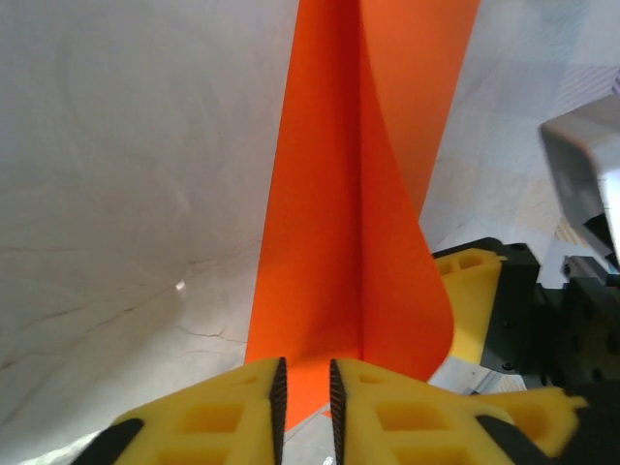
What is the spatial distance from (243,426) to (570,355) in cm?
13.9

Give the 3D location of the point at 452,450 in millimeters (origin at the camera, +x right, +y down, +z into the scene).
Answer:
(22, 33, 57)

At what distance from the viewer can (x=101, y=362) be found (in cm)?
8.4

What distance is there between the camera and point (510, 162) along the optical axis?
26.5cm

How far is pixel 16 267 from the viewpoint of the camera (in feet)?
0.21

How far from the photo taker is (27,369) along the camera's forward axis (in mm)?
72

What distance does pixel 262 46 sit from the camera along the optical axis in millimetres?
87

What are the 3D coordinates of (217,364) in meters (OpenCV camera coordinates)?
(-0.026, 0.039, 0.112)

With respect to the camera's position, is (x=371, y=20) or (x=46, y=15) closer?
(x=46, y=15)

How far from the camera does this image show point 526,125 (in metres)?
0.26

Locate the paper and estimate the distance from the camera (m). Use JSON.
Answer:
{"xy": [320, 214], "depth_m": 0.123}

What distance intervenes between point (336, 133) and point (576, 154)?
2.65 inches

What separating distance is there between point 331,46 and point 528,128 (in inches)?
9.07

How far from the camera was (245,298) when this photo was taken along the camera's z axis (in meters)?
0.11

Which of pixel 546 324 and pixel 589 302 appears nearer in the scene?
pixel 589 302

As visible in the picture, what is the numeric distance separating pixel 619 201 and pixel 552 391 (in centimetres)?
5.5

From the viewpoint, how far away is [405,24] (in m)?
0.12

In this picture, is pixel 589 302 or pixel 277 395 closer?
pixel 277 395
